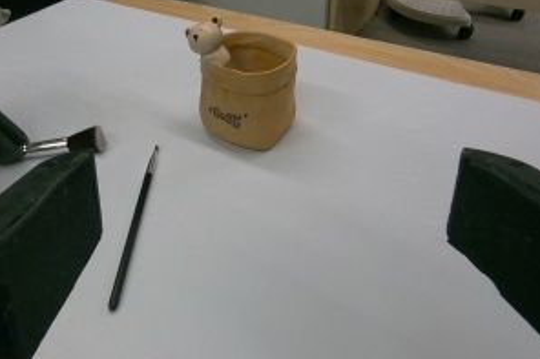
Input: How wide must the gripper open to fit around the tan bear cup? Give it in m. Leave out the unit.
Output: 0.074
